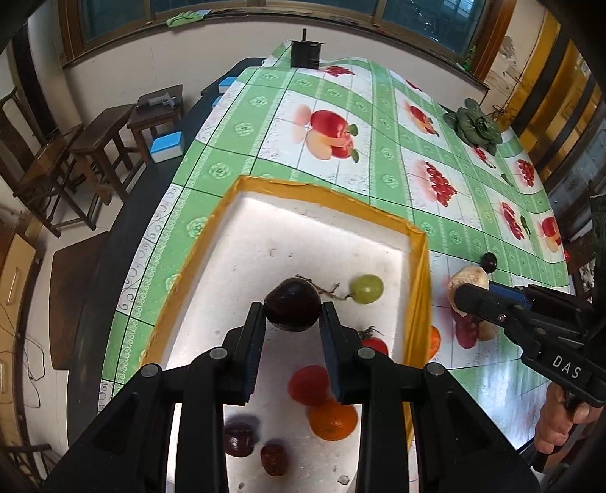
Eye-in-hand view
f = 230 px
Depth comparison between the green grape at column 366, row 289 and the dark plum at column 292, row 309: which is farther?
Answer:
green grape
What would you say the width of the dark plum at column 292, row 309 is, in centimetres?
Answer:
3
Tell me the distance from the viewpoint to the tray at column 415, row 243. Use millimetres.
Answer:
204
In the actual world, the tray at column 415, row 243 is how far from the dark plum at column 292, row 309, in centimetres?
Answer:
15
